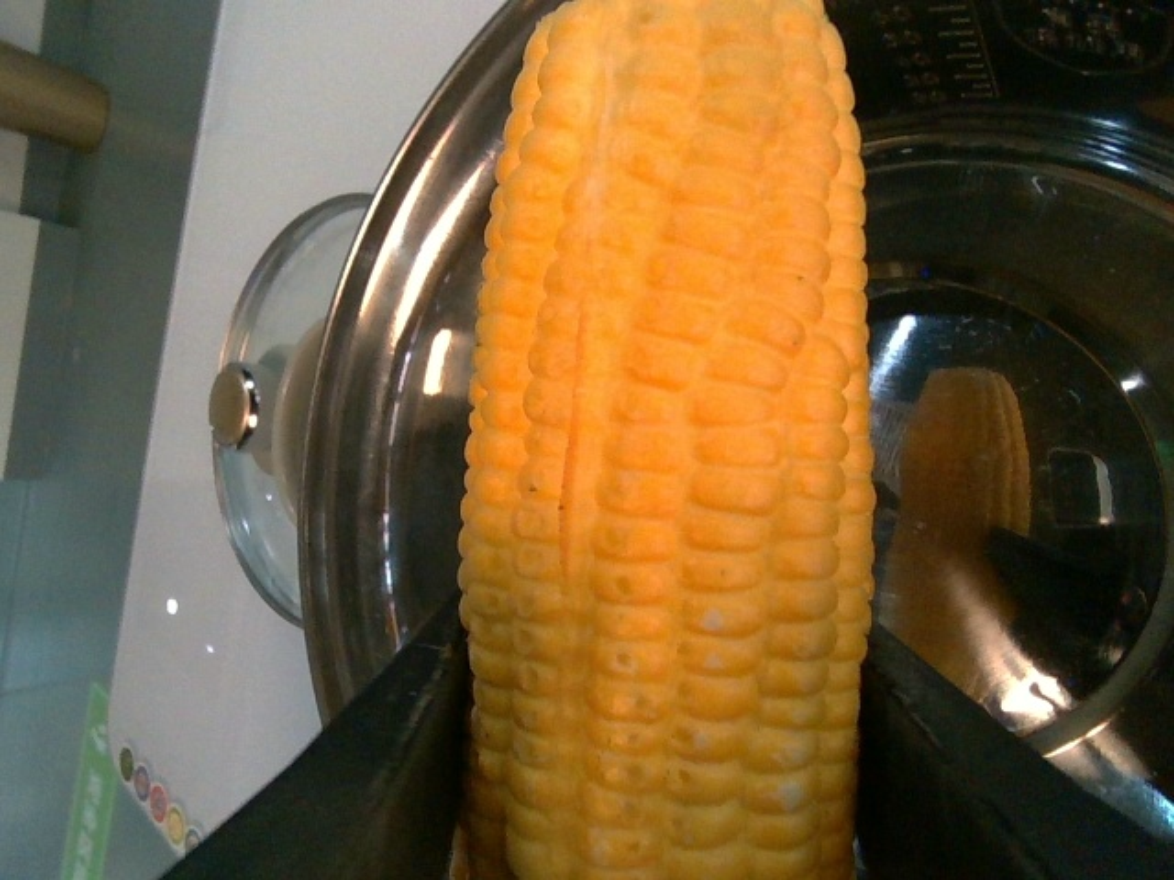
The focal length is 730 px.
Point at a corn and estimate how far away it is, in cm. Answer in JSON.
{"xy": [670, 457], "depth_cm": 7.1}
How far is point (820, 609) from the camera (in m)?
0.074
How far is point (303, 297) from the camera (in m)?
0.445
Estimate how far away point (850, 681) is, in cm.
7.7
